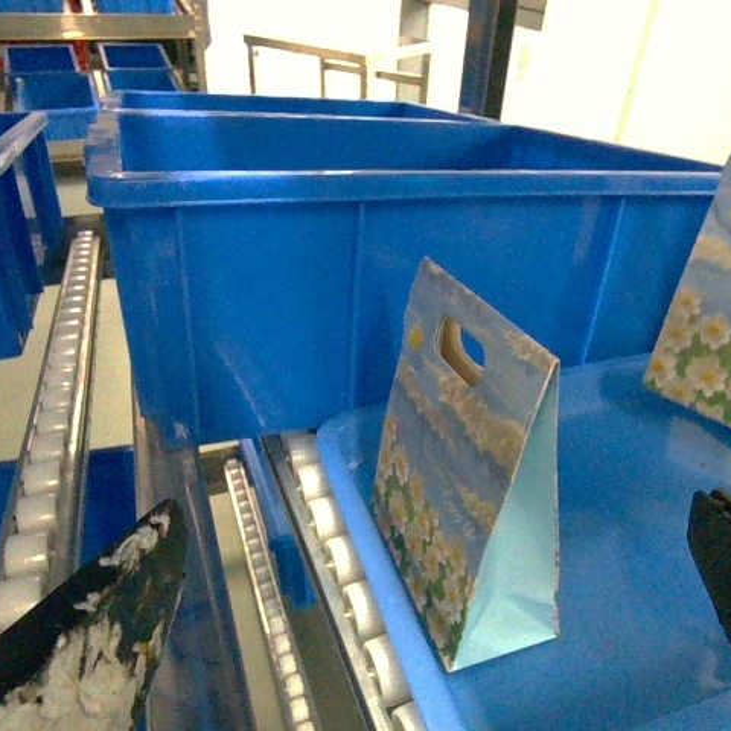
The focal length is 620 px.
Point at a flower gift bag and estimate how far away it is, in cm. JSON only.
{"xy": [466, 463], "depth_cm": 25.8}
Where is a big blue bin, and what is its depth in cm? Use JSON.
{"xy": [271, 236], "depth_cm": 34.2}
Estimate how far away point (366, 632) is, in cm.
30.0
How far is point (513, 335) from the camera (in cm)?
23.1
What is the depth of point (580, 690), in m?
0.270
